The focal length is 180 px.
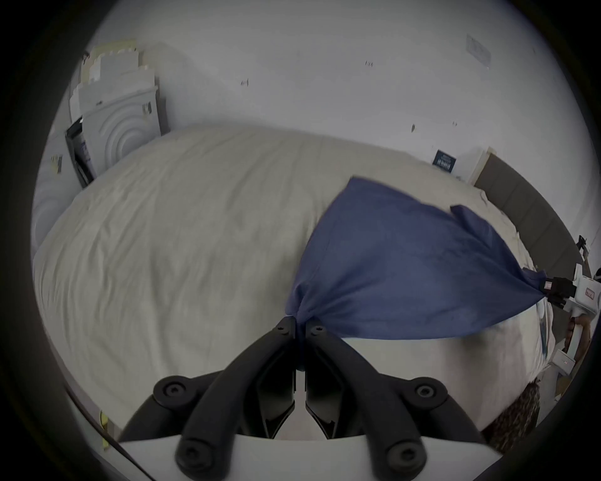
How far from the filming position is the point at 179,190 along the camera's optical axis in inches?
13.07

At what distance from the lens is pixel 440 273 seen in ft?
0.831

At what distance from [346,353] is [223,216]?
0.949 ft

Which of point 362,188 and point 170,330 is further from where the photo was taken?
point 362,188

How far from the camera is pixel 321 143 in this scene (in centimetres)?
66.6

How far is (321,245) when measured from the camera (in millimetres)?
262

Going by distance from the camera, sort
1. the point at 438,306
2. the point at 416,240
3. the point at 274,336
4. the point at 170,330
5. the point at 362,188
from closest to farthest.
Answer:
the point at 274,336 → the point at 170,330 → the point at 438,306 → the point at 416,240 → the point at 362,188

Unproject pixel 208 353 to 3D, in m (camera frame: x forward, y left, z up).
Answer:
(0.153, 0.102, -0.124)

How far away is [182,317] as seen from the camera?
17.2 cm

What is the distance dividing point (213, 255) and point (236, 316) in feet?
0.326

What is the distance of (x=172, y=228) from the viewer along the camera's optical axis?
26.0 cm

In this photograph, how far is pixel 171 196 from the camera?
31.7 cm

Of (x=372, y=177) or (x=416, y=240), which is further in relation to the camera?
(x=372, y=177)

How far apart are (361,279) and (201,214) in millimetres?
290

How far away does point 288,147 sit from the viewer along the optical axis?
1.885 ft

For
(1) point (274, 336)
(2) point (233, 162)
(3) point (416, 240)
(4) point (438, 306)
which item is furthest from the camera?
(2) point (233, 162)

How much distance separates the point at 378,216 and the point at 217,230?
0.970ft

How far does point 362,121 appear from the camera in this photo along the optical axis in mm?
795

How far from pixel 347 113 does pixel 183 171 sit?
853mm

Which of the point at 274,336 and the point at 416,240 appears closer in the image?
the point at 274,336

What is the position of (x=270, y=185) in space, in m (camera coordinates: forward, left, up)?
(0.370, 0.065, 0.121)

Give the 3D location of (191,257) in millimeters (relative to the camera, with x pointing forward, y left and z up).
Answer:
(231, 162, -24)

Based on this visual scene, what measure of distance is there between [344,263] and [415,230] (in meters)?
0.196
